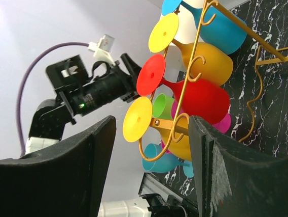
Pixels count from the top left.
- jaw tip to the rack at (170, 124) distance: 10.7 cm
